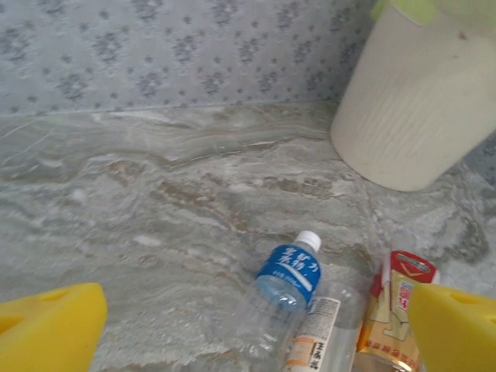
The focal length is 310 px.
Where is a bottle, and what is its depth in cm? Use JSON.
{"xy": [324, 345], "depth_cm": 27.9}
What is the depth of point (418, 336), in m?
0.088
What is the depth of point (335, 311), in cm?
30.3
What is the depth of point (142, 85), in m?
0.512
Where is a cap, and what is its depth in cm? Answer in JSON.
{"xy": [311, 238], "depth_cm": 36.8}
